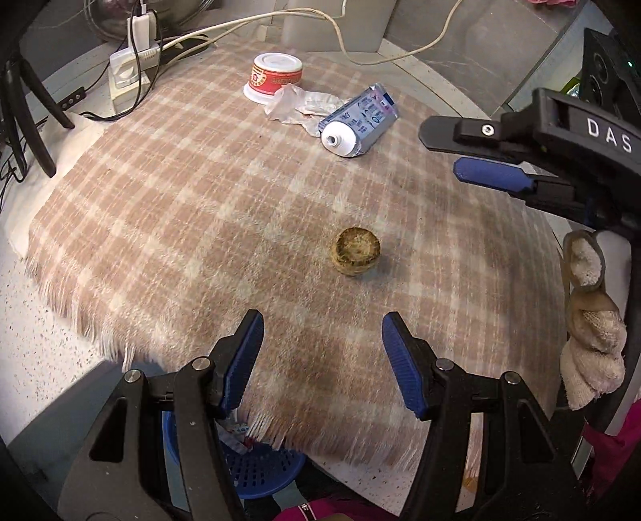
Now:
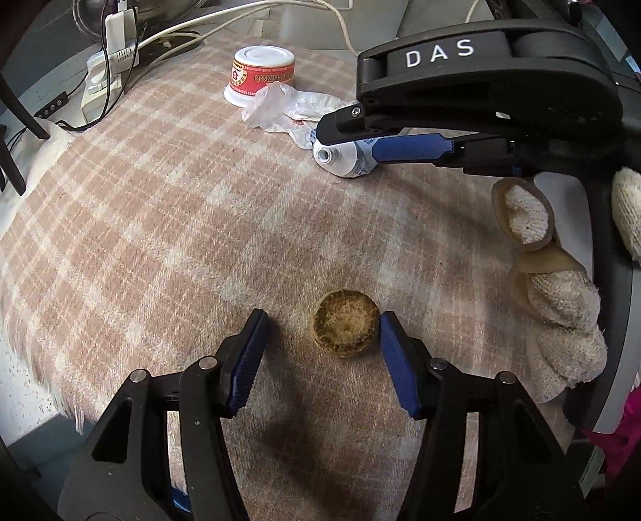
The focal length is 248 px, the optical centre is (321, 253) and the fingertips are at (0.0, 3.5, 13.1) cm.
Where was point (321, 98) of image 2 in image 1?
[323, 97]
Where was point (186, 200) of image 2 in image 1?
[229, 171]
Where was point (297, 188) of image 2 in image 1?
[312, 163]
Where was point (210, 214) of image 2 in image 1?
[249, 181]
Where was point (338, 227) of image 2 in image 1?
[343, 191]
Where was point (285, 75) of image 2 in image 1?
[296, 78]
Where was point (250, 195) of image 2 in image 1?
[278, 168]
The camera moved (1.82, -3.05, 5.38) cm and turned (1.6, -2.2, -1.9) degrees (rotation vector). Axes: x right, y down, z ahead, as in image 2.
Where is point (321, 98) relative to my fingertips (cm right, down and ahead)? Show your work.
Same point in image 1: (323, 97)
Lens distortion: too large to triangulate
Depth ~ 19.5 cm
Right of the camera ~ -0.1 cm
Down from the camera ~ -14.2 cm
Offset = (right, down, depth) - fingertips = (-0.1, -14.2, 19.5) - (0.0, 3.5, 13.1) = (-0.1, -17.7, 6.4) cm
Between the fingers? no
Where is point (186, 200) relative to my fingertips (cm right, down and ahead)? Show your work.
Same point in image 1: (229, 171)
Lens distortion: too large to triangulate
Depth ~ 13.5 cm
Right of the camera ~ -8.4 cm
Down from the camera ~ -3.3 cm
Offset = (right, down, depth) - fingertips = (-8.4, -3.3, 13.5) - (0.0, 3.5, 13.1) = (-8.4, -6.8, 0.4) cm
Between the fingers? no
